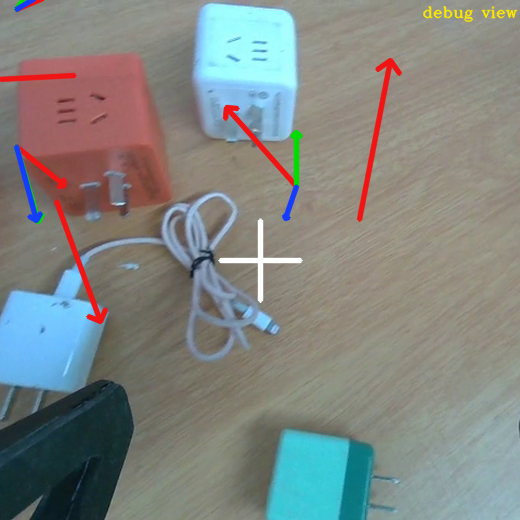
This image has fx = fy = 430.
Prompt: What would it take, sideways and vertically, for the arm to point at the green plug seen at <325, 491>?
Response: left: 0.1 centimetres; down: 10.3 centimetres

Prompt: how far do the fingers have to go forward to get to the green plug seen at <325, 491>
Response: approx. 5.1 centimetres

